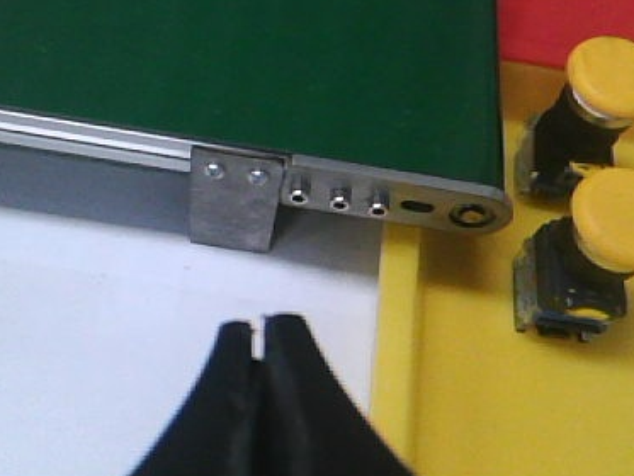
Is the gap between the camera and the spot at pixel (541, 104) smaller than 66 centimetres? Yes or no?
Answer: Yes.
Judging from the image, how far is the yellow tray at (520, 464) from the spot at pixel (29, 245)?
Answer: 20.5 centimetres.
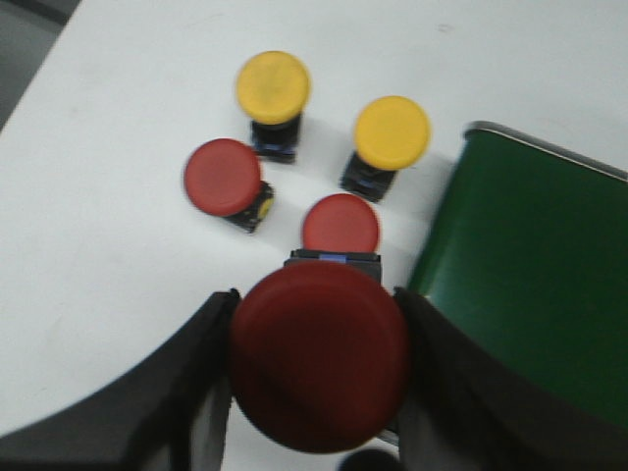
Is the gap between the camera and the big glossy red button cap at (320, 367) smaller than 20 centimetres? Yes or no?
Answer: Yes.
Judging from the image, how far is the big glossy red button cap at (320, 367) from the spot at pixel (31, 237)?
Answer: 26.8 centimetres.
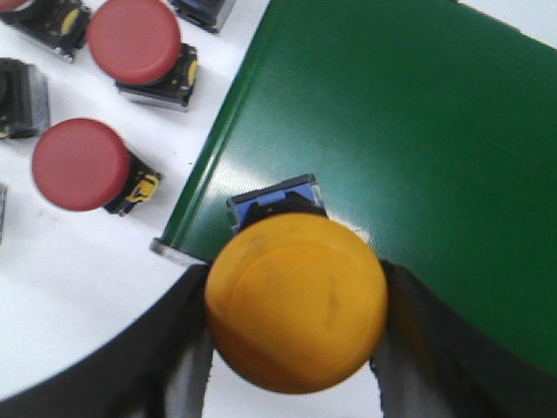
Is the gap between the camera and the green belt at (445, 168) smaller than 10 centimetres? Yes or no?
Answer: No.
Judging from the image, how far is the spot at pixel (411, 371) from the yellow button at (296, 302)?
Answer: 2.6 centimetres.
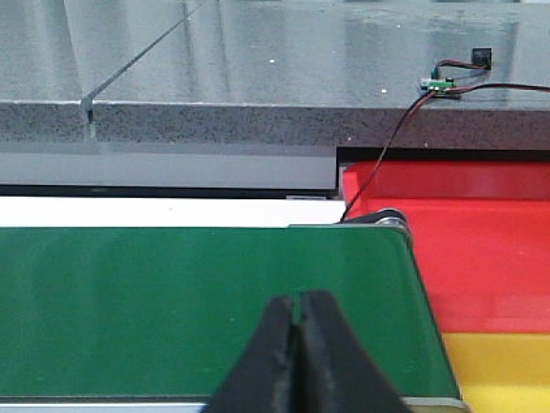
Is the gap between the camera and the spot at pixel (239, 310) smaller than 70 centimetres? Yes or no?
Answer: Yes.
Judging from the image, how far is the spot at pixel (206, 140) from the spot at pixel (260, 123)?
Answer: 5.1 centimetres.
